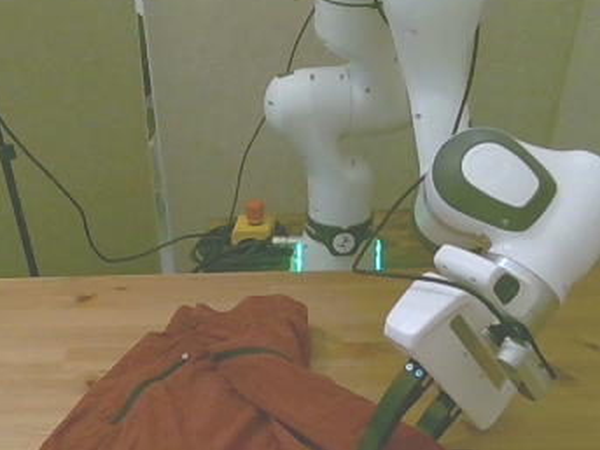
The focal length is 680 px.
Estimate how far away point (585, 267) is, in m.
0.60
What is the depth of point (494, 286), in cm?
56.0
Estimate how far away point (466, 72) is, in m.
0.73
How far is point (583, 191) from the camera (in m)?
0.60
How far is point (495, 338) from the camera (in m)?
0.60
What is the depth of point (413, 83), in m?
0.73
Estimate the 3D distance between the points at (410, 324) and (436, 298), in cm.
3.1
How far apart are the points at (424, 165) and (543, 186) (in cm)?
17.4
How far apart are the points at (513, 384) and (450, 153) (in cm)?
23.5
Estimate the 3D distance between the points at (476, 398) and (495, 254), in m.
0.14
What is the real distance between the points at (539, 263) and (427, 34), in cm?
26.7
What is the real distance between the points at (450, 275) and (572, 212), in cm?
12.6
